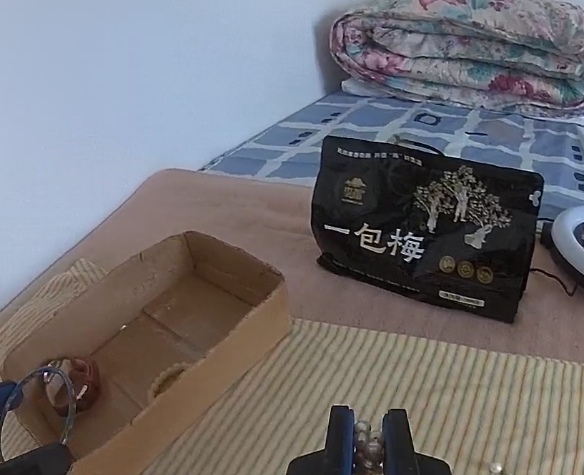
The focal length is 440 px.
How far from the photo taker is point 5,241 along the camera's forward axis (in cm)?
54.0

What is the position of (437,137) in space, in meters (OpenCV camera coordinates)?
(0.294, -0.214, 0.865)

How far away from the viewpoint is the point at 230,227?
62.1 centimetres

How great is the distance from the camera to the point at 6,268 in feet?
1.797

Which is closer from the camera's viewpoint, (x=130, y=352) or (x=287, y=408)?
(x=287, y=408)

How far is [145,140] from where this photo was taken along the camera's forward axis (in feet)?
2.464

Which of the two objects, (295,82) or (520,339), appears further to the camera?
(295,82)

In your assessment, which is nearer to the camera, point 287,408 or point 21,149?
point 287,408

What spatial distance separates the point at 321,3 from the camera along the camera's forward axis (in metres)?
1.140

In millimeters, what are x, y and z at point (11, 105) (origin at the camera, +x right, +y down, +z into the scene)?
(-396, -197, 507)

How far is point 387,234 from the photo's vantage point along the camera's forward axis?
0.450 meters

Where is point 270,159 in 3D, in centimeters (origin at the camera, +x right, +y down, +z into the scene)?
(-4.4, -15.3, 85.6)

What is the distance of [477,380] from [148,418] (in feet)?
0.895

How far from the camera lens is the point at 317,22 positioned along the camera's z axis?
114.6cm

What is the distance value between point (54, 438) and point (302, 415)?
23.2cm

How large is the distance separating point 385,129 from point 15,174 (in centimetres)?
73.0

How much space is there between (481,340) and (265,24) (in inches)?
34.40

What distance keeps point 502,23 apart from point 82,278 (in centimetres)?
102.2

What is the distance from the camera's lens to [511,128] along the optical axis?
917 mm

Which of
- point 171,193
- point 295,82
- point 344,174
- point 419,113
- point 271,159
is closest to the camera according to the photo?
point 344,174

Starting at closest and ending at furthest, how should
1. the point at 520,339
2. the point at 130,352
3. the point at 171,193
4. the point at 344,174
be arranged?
the point at 520,339 → the point at 130,352 → the point at 344,174 → the point at 171,193

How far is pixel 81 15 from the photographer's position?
56.2 centimetres

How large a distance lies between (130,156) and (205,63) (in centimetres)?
25.3
